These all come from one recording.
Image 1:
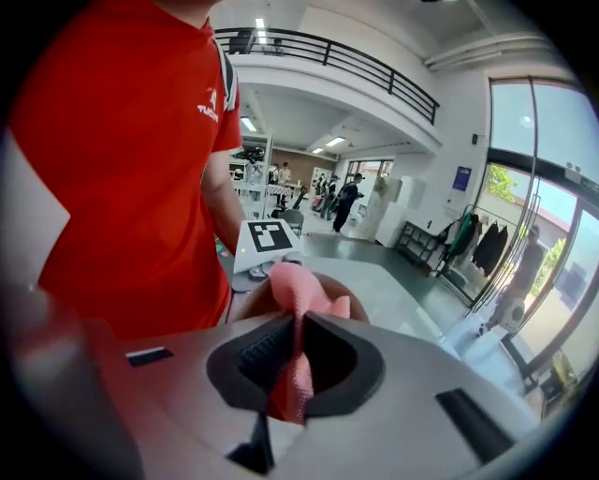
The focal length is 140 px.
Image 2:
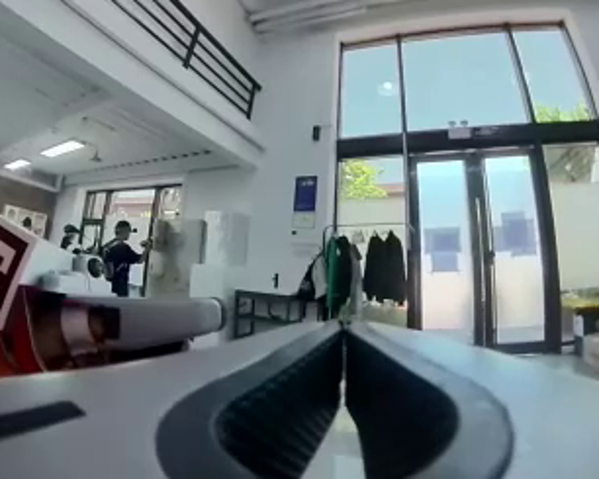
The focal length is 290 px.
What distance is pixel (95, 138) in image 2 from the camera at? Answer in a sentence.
The camera is 12.3 feet from pixel (95, 138) in image 2.
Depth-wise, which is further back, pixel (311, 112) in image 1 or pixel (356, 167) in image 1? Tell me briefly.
pixel (356, 167) in image 1
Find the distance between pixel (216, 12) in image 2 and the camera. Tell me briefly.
About 10.5 feet.
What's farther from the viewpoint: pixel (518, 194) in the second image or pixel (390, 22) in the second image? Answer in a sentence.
My answer is pixel (390, 22) in the second image.
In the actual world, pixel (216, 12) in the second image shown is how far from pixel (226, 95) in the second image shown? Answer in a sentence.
They're about 3.8 feet apart.
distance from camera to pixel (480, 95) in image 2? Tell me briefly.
10.1 feet, roughly.
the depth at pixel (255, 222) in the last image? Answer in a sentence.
The camera is 12.7 feet from pixel (255, 222) in the last image.
